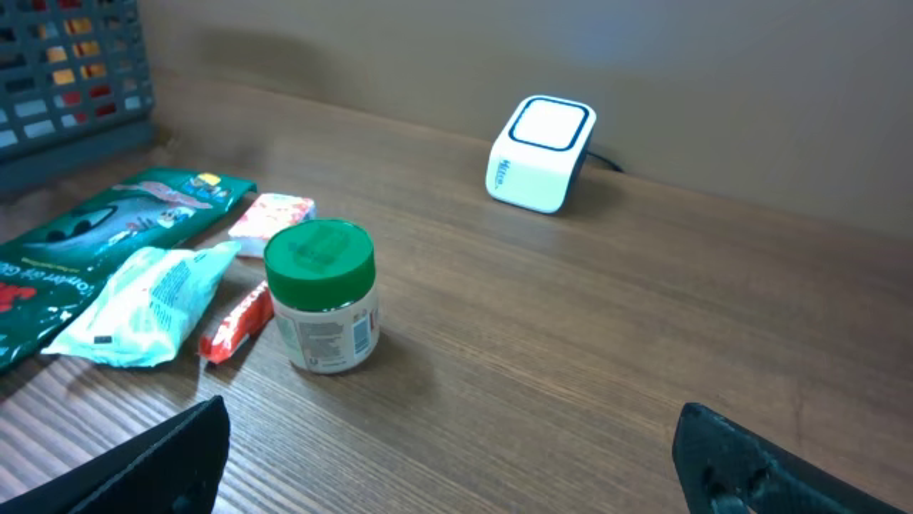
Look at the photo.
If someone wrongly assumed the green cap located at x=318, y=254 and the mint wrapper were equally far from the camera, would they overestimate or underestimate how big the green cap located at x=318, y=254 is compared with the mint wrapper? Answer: overestimate
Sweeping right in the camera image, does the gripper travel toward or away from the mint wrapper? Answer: away from
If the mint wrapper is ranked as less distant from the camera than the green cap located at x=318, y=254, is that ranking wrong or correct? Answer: wrong
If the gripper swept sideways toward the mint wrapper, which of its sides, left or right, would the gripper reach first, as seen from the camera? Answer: right
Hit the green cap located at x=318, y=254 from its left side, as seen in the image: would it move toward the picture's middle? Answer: yes
